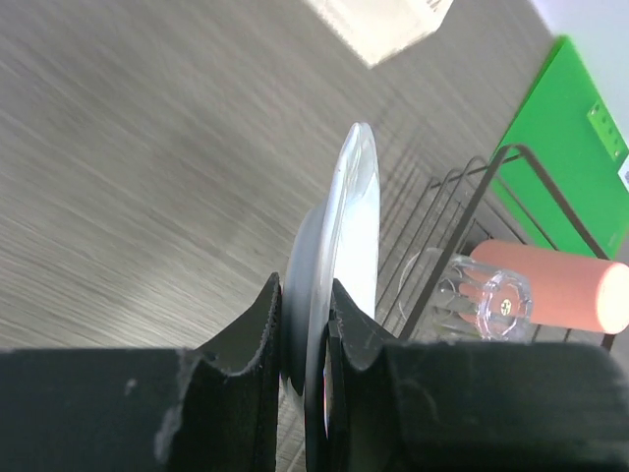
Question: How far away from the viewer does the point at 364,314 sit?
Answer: ~0.103 m

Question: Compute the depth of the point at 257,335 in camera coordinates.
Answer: ~0.088 m

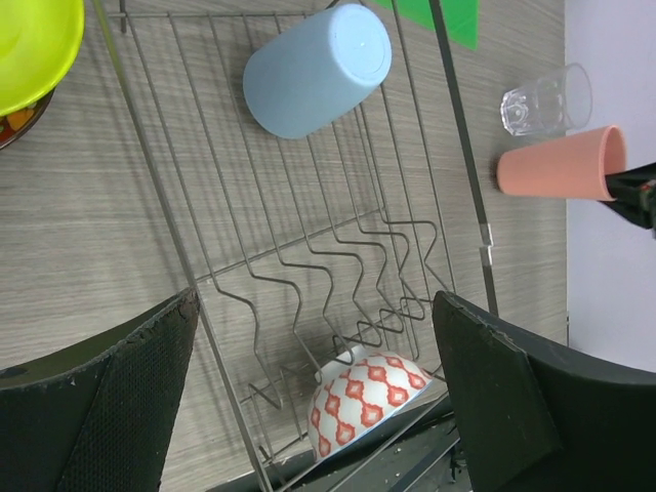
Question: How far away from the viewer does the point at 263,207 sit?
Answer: ~0.354 m

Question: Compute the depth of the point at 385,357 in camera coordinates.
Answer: ~0.318 m

